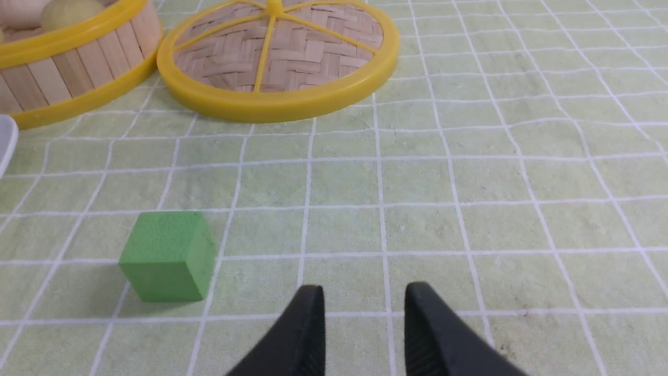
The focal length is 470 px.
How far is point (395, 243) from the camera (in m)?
0.28
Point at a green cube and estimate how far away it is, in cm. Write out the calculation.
Pixel: (168, 257)
Endpoints: (121, 256), (215, 256)
Apparent span = 215 - 121 = 94 px
True span ~ 5.1 cm
Distance = focal length * true span / apparent span = 470 * 5.1 / 94 = 25.5 cm
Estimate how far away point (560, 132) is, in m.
0.36
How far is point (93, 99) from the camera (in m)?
0.41
